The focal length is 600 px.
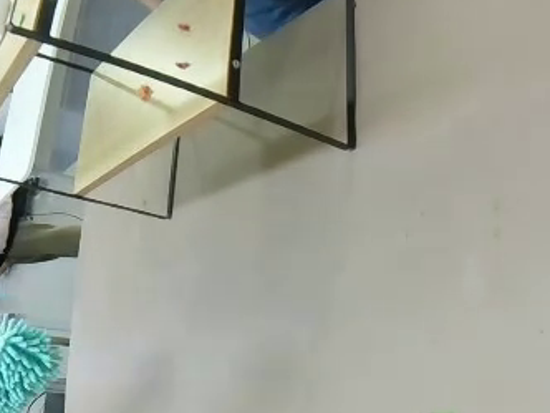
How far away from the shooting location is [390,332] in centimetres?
52.6

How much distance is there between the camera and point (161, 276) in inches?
35.41

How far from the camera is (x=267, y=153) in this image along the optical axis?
0.743m

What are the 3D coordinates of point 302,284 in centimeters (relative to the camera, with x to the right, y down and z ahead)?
(3.0, 8.3, 63.6)

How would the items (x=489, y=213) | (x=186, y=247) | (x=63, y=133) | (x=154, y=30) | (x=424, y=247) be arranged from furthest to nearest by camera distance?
(x=63, y=133) > (x=186, y=247) > (x=154, y=30) > (x=424, y=247) > (x=489, y=213)

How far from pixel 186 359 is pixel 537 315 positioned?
51.7 cm

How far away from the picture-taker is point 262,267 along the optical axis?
27.57 inches

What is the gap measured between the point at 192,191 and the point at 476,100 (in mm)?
484

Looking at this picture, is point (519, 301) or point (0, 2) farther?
point (0, 2)

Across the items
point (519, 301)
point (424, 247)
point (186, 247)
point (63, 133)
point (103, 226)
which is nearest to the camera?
point (519, 301)

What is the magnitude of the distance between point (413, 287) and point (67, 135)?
6.650 feet

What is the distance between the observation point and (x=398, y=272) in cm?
53.6

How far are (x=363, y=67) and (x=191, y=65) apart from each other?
18.6 centimetres

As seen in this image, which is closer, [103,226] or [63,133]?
[103,226]

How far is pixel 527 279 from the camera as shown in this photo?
0.429m

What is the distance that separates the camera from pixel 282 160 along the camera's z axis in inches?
28.13

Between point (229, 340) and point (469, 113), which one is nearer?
point (469, 113)

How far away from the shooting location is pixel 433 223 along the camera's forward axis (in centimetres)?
51.6

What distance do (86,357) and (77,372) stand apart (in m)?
0.064

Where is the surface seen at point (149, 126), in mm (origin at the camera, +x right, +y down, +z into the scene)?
(-138, -90, 650)

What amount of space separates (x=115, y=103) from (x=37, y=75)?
5.191 feet

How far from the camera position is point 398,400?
500mm

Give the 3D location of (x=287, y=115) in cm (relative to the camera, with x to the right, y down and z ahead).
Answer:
(1.6, -11.2, 72.5)
